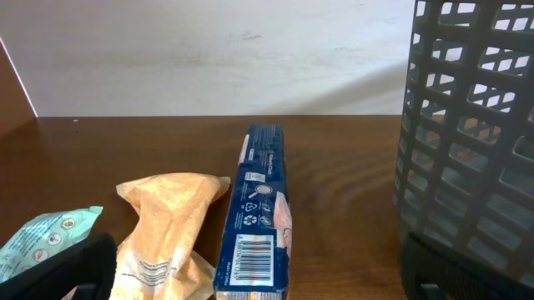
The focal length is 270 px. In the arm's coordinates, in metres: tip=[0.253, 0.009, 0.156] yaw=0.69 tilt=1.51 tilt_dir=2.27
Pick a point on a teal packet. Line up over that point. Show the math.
Teal packet: pixel (56, 229)
Spot straight below the gripper: below the image
Gap right in the image ≈ -0.223 m
Gap up in the image ≈ 0.135 m
Image right, in the arm's axes = (cos(yaw), sin(yaw)) = (cos(0.69), sin(0.69)) = (0.771, 0.637)
Image up, in the arm's axes = (-sin(yaw), cos(yaw)) = (-0.637, 0.771)
Move = gap right × image right + gap up × image up = -0.223 × (0.771, 0.637) + 0.135 × (-0.637, 0.771) = (-0.258, -0.038) m
Goal = tip + move = (0.253, 0.009) + (-0.258, -0.038) = (-0.005, -0.029) m
Distance to move = √((-0.258)² + (-0.038)²) = 0.261 m
Lined up already (within 0.02 m)? 0.261 ≥ 0.02, so no
